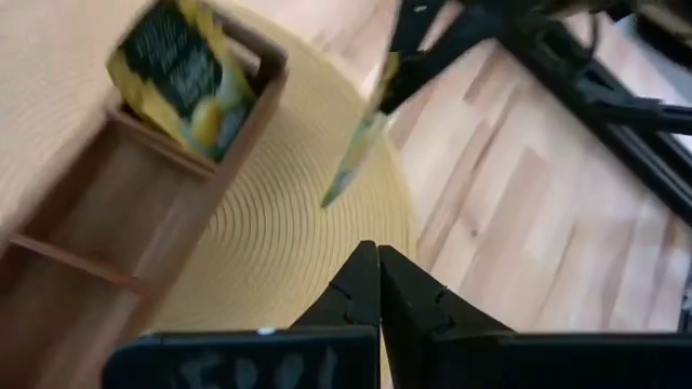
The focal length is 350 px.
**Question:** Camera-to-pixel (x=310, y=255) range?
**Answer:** 26.5 centimeters.

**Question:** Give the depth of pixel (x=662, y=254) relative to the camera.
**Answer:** 41.0 centimeters.

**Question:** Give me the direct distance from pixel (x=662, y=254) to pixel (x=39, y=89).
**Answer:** 61.6 centimeters.

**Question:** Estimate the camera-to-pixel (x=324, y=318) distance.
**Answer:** 6.2 centimeters.

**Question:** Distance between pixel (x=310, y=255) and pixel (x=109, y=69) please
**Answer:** 16.8 centimeters.

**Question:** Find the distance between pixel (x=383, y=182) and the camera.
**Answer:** 29.9 centimeters.

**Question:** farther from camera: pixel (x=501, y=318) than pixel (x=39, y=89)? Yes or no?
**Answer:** Yes.

